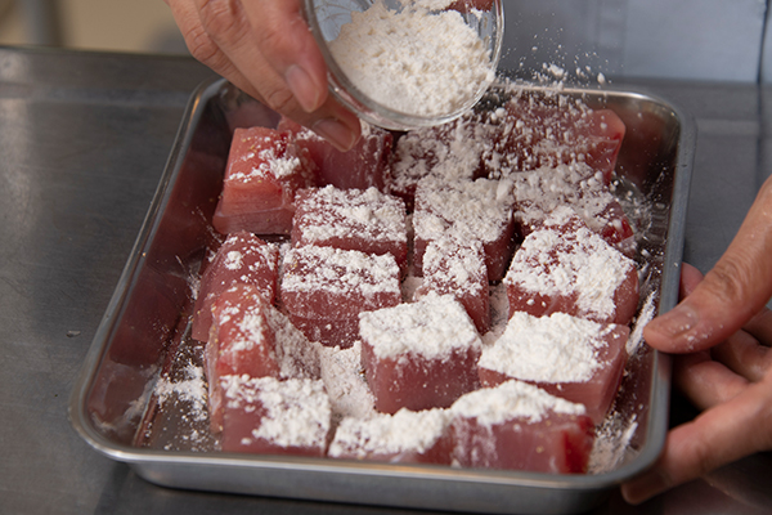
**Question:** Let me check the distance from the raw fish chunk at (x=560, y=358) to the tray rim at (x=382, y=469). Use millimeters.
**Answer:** My estimate is 79 millimeters.

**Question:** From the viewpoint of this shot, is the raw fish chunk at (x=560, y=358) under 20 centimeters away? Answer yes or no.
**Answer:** no

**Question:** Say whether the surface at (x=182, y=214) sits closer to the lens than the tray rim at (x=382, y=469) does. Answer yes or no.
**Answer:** no

